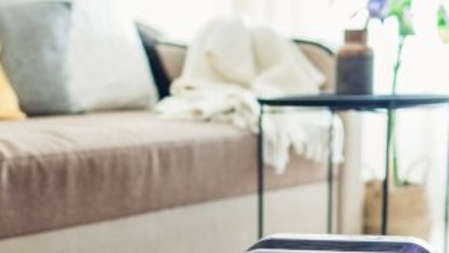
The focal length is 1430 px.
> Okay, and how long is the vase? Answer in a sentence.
The estimate for the length of the vase is 0.16 m.
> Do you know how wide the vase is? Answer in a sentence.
In reality, the vase is 0.09 m wide.
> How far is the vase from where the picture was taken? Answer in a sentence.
The vase is at a depth of 3.59 m.
